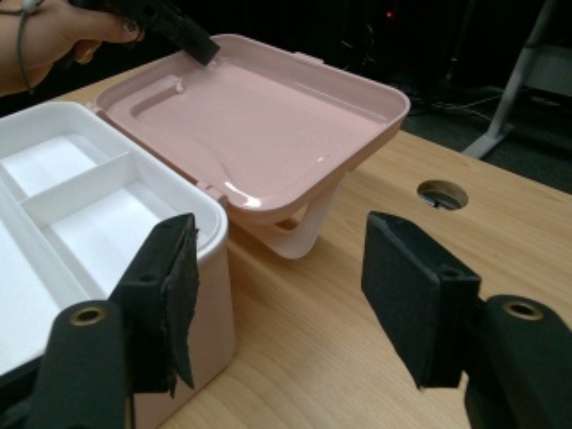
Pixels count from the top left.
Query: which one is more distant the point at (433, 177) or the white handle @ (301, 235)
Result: point at (433, 177)
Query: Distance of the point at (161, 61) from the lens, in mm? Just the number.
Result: 350
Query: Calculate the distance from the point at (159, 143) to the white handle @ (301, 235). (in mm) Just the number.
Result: 124
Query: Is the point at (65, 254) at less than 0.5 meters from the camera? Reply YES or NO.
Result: YES.
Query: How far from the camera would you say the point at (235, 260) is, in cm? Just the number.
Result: 34.6
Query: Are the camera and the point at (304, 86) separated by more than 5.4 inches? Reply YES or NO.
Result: YES.
